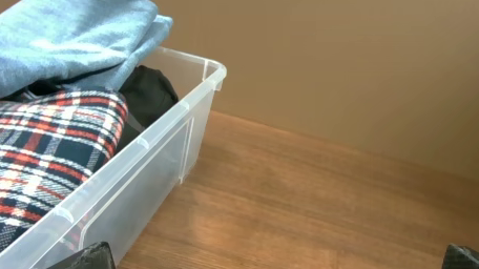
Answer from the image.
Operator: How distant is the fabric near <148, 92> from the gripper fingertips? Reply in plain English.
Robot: From the fingertips, the distance to the fabric near <148, 92> comes to 349 millimetres.
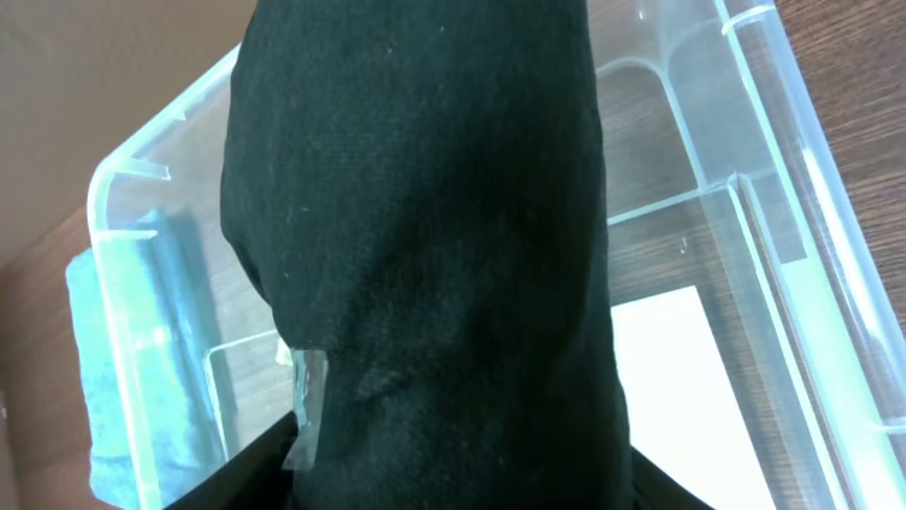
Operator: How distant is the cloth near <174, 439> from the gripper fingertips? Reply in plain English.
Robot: From the fingertips, the distance to the cloth near <174, 439> comes to 362 millimetres.
